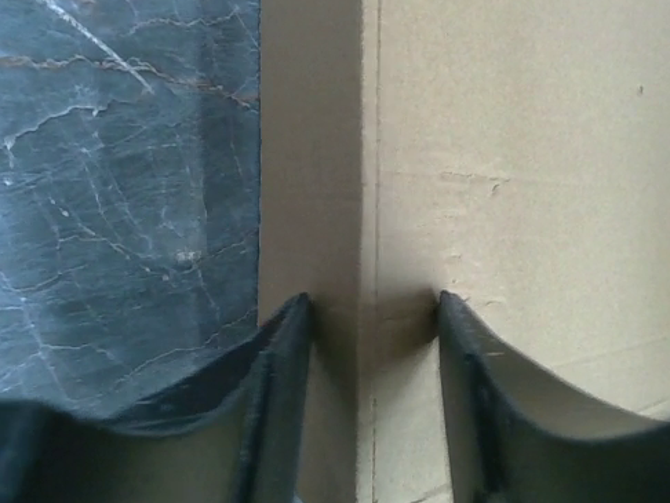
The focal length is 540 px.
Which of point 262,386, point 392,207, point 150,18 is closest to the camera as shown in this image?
point 262,386

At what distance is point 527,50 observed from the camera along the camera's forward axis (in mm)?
153

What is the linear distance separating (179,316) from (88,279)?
28mm

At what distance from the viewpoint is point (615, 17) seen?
17.6 cm

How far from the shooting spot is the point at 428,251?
0.14m

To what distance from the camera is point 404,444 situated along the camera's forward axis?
137 mm

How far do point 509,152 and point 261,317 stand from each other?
0.09 m

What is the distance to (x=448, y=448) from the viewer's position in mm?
118

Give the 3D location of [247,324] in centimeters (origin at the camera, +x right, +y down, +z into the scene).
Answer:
(-2.9, 2.4, 18.2)

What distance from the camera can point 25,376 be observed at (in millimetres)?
151

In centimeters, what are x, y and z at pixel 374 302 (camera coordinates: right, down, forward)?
(0.9, 1.2, 12.8)

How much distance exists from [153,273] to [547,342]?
123mm

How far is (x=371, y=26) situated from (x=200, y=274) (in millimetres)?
92

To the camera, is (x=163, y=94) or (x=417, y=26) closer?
(x=417, y=26)

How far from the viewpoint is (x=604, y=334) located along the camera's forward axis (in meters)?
0.18

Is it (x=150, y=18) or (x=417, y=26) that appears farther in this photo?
(x=150, y=18)

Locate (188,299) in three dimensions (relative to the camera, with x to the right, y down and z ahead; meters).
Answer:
(-0.045, 0.015, 0.171)

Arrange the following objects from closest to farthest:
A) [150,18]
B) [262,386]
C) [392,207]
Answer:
[262,386], [392,207], [150,18]

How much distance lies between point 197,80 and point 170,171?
0.096 ft

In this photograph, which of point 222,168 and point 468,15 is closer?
point 468,15

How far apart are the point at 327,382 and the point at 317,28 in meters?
0.09

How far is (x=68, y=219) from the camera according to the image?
0.15m

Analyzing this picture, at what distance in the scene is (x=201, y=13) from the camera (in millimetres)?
167
